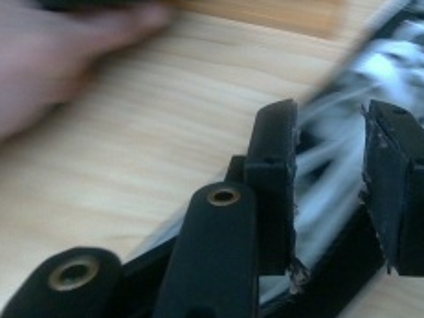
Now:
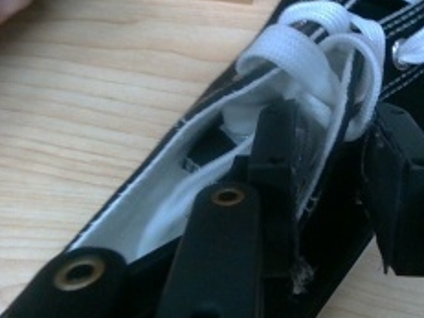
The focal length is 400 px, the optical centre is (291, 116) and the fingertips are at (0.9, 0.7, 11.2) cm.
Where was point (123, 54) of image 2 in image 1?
[226, 68]
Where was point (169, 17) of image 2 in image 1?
[265, 43]
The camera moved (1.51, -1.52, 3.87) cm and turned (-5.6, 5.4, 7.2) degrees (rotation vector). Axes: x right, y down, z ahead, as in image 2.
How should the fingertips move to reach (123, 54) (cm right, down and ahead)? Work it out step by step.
In image 1: (226, 68)
Lens distortion: small
With the camera's turn undone = (226, 68) rotated by (5.6, -5.4, -7.2) degrees = (177, 38)
Disparity in x = 177 - 123 = 54 px
Pixels from centre = 177 - 291 = -114 px
Depth = (focal length * move right - pixels from centre * move ahead) / disparity = (400 * 1.51 - (-114) * 3.87) / 54 = (604 - (-441.18)) / 54 = 1045.18 / 54 = 19.4 cm
Right of the camera = (x - centre x) * depth / focal length = (123 - 291) * 19.4 / 400 = -8.1 cm
Down from the camera = (y - centre y) * depth / focal length = (54 - 116) * 19.4 / 400 = -3.0 cm
Offset = (right, down, depth) - fingertips = (-8.1, -3.0, 19.4) - (0.9, 0.7, 11.2) = (-9.0, -3.7, 8.2) cm
Would the fingertips close on that exact spot? no
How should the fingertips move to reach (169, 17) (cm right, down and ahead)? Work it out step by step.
In image 1: (265, 43)
Lens distortion: small
With the camera's turn undone = (265, 43) rotated by (5.6, -5.4, -7.2) degrees = (214, 7)
Disparity in x = 214 - 169 = 45 px
Pixels from centre = 214 - 291 = -77 px
Depth = (focal length * move right - pixels from centre * move ahead) / disparity = (400 * 1.51 - (-77) * 3.87) / 45 = (604 - (-297.99)) / 45 = 901.99 / 45 = 20.0 cm
Right of the camera = (x - centre x) * depth / focal length = (169 - 291) * 20.0 / 400 = -6.1 cm
Down from the camera = (y - centre y) * depth / focal length = (17 - 116) * 20.0 / 400 = -5.0 cm
Offset = (right, down, depth) - fingertips = (-6.1, -5.0, 20.0) - (0.9, 0.7, 11.2) = (-7.0, -5.7, 8.8) cm
Would the fingertips close on that exact spot? no
